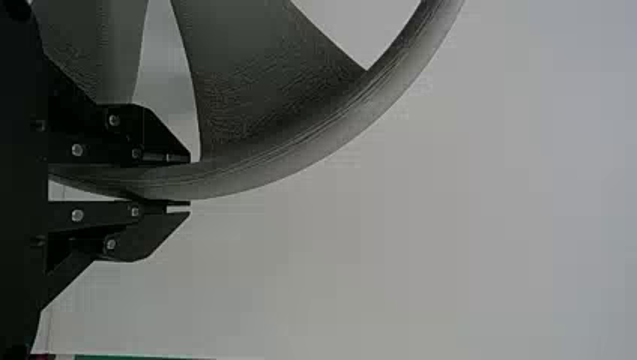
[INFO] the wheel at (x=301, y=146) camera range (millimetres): 117
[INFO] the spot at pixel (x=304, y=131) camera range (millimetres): 116
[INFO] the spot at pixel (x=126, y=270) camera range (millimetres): 333
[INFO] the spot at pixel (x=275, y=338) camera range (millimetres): 321
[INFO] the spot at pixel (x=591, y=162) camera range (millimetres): 326
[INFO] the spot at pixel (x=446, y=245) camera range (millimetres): 323
